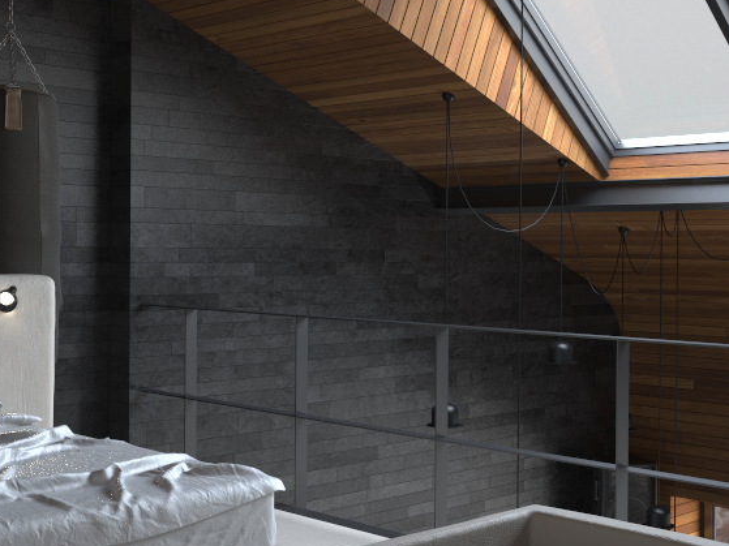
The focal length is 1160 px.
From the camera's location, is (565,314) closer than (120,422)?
No

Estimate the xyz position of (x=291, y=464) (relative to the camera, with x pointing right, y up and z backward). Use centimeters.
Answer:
(-45, -119, -730)

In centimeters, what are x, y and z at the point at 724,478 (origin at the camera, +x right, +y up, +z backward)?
(283, -163, -891)

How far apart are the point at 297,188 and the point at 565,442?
10.9 feet

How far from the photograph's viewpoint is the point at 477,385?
27.7 feet

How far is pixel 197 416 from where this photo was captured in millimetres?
6832

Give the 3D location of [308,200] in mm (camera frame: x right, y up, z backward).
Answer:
(-348, 460, -7340)

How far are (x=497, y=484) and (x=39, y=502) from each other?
6.18 m

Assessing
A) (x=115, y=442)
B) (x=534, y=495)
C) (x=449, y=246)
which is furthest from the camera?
(x=534, y=495)

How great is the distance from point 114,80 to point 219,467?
13.1 feet

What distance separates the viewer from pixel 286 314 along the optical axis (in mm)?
5601

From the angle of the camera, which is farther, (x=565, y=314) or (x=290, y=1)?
(x=565, y=314)

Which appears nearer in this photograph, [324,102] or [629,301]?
[324,102]

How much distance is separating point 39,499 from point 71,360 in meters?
3.83

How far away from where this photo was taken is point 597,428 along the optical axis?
943 cm

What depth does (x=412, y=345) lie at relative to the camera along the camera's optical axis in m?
7.99

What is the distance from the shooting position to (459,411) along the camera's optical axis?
327 inches

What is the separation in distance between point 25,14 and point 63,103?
0.50m

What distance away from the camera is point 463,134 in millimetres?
7052

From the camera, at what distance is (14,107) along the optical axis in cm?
537

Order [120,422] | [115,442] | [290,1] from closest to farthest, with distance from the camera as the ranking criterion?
[115,442], [290,1], [120,422]

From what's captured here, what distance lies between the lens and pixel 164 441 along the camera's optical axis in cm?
669

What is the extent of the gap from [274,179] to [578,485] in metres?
3.86
